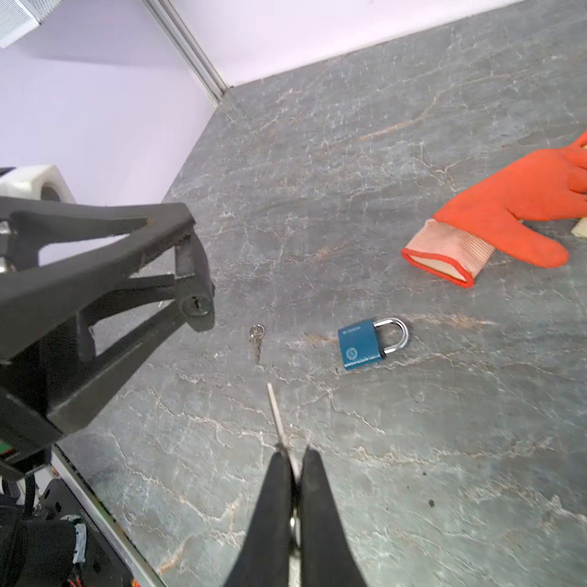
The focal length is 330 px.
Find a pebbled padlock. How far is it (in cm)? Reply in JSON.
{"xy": [360, 347], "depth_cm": 29.5}
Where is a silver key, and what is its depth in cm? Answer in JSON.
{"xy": [256, 333], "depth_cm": 38.2}
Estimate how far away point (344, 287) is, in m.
0.350
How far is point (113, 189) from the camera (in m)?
0.627
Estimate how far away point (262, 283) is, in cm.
41.3
